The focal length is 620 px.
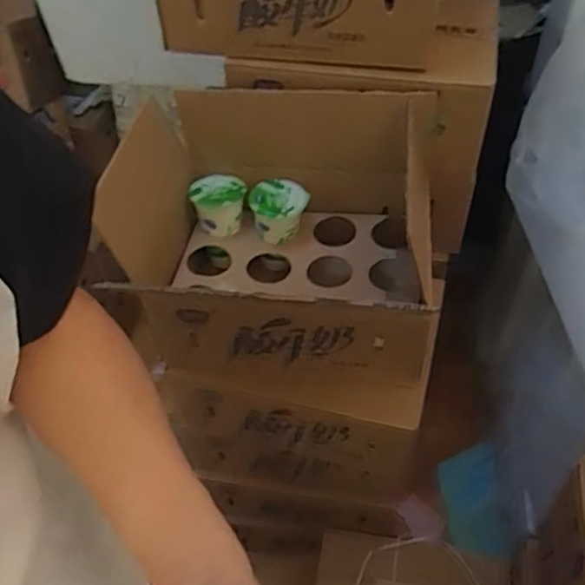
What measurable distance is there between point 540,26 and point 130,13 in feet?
2.628

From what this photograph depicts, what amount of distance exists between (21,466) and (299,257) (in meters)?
0.625

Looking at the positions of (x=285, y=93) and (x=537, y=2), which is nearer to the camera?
(x=285, y=93)

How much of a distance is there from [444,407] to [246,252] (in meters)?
0.844

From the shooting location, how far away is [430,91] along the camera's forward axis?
0.845 m

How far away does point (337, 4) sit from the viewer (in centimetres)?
79.4

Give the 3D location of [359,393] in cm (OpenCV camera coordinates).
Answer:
(9.3, 14.0, 86.2)

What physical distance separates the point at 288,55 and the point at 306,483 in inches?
27.42

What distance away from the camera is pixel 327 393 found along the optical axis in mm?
871

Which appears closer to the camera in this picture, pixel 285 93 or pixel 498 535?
pixel 285 93

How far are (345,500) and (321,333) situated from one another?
422 mm

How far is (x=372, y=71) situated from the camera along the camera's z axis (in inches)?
33.50

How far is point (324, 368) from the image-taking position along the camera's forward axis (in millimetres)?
870

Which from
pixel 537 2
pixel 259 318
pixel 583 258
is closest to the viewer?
pixel 259 318

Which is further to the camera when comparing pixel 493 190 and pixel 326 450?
pixel 493 190

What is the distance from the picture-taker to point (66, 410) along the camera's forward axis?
393 mm

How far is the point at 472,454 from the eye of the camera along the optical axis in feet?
4.773

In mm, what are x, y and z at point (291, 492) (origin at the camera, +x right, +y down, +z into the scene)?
(-2, 349, 1090)

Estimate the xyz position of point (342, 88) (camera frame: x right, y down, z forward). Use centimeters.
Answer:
(6.8, -27.6, 84.7)

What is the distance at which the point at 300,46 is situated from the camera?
833mm

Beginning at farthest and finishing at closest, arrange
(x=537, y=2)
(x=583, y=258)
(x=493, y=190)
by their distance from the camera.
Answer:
(x=493, y=190), (x=537, y=2), (x=583, y=258)

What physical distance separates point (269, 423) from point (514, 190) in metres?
0.541

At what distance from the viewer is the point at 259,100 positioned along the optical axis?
87.1 cm
